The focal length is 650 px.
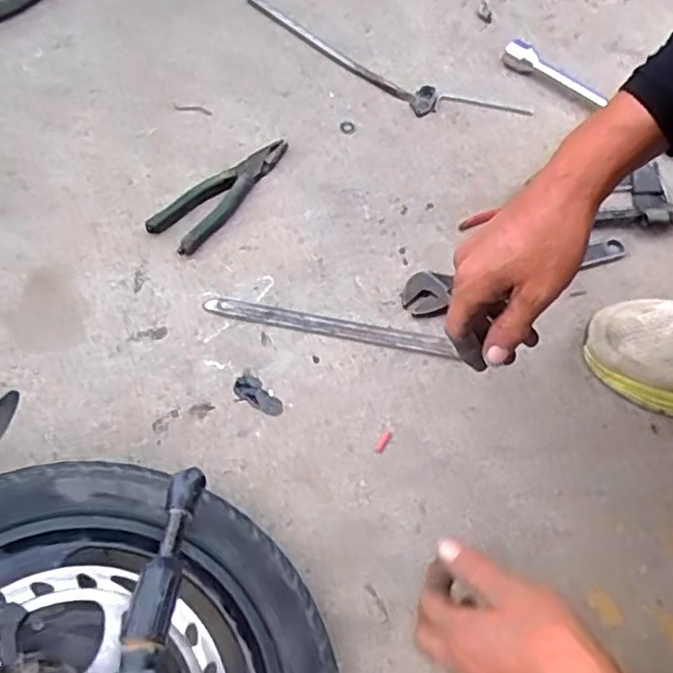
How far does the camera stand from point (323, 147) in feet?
2.56

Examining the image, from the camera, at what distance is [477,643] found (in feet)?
1.27

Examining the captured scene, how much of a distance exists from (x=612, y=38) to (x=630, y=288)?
41.6 centimetres

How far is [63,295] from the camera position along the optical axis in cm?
65.4

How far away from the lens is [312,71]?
854 mm

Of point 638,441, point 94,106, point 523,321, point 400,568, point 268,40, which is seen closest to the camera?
point 523,321

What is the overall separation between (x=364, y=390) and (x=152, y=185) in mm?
338

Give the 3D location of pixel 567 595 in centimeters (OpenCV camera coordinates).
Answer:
(18.5, 20.9, 52.7)

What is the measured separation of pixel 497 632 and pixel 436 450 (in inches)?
8.72

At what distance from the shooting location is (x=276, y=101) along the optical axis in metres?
0.81

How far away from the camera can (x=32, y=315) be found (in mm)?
638

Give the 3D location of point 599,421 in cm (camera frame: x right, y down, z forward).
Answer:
(24.2, 7.8, 60.5)

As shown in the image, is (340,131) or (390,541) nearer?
(390,541)

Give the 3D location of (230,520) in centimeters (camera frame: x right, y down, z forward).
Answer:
(-7.8, 13.5, 47.3)

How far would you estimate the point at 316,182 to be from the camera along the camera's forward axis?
29.48 inches

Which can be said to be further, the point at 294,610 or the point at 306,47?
the point at 306,47

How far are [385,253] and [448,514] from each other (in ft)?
0.93

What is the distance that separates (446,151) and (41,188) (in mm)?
467

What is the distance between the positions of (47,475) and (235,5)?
2.411 ft

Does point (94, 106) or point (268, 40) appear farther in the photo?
point (268, 40)

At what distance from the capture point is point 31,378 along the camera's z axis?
60.4 cm

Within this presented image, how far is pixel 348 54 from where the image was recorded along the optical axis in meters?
0.87

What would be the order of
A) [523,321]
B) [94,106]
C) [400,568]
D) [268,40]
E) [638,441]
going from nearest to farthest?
[523,321], [400,568], [638,441], [94,106], [268,40]
